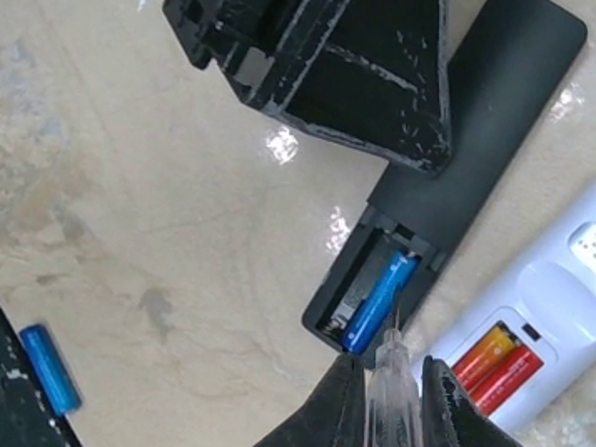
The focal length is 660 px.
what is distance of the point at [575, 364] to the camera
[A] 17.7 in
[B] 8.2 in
[B] 8.2 in
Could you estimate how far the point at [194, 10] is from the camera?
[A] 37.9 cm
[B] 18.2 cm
[B] 18.2 cm
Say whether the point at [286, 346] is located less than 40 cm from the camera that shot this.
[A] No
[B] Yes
[B] Yes
